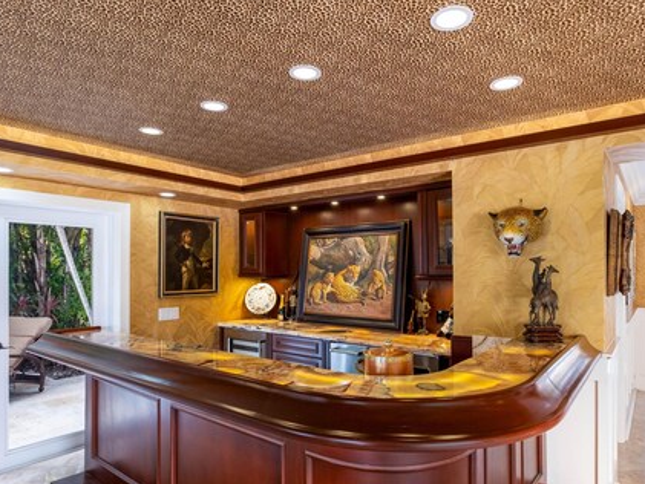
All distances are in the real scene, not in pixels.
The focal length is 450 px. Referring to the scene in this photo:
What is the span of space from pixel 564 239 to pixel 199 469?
94.1 inches

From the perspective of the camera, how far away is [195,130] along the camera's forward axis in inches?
122

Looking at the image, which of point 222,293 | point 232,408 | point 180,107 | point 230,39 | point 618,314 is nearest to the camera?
point 232,408

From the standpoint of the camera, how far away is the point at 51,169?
328 cm

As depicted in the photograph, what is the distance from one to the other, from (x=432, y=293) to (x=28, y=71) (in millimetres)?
3367

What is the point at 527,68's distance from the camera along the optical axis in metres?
2.12

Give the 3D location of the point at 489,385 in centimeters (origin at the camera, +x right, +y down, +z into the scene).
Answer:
(55, 47, 142)

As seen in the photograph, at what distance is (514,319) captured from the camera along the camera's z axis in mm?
2837

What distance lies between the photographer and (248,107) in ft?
8.72

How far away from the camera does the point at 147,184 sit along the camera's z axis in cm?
383

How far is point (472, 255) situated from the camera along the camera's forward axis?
304cm

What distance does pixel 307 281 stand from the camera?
190 inches

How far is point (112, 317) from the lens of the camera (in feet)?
13.3

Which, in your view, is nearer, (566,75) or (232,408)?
(232,408)

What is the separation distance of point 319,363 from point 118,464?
191cm

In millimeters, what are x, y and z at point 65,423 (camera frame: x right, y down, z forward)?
(-2186, 1554, 3747)

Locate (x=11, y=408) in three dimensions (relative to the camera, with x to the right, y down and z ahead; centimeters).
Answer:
(-243, 131, 347)

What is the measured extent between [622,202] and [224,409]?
12.8ft

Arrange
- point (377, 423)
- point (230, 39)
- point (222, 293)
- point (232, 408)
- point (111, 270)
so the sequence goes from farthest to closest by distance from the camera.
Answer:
point (222, 293) → point (111, 270) → point (230, 39) → point (232, 408) → point (377, 423)

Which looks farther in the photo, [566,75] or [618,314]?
[618,314]

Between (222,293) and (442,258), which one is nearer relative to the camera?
(442,258)

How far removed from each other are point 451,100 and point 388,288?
208cm

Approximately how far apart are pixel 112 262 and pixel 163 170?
3.18 ft
